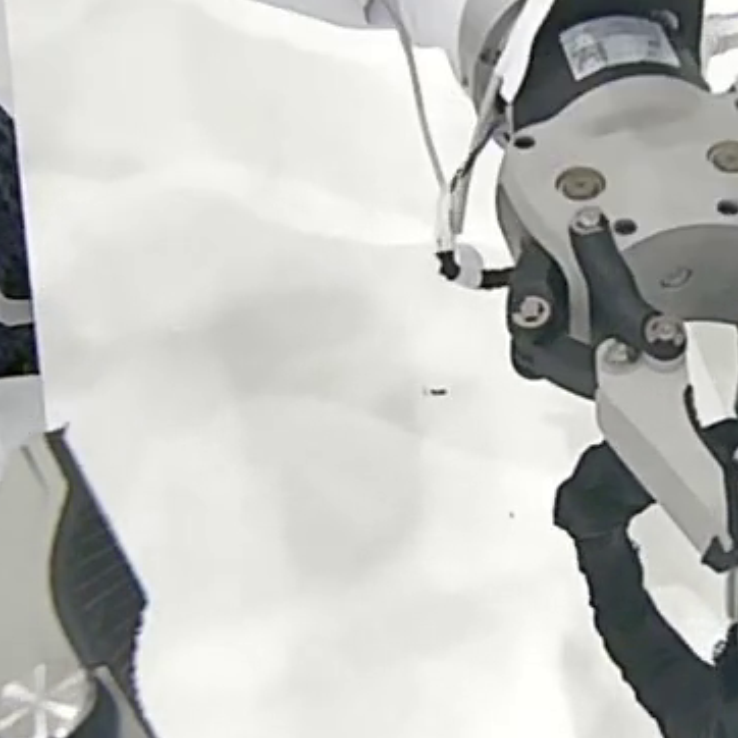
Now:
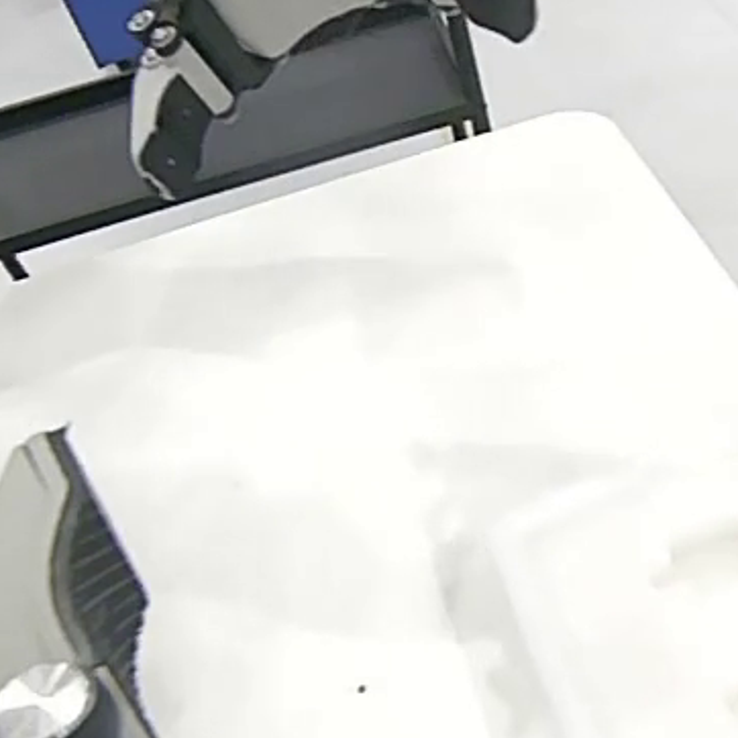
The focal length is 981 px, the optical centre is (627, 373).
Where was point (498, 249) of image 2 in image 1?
out of view
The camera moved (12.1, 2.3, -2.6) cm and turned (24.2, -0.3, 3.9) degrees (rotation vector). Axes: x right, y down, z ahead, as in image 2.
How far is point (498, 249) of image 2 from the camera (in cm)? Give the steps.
In image 1: out of view, so can't triangulate
Depth: about 73.1 cm
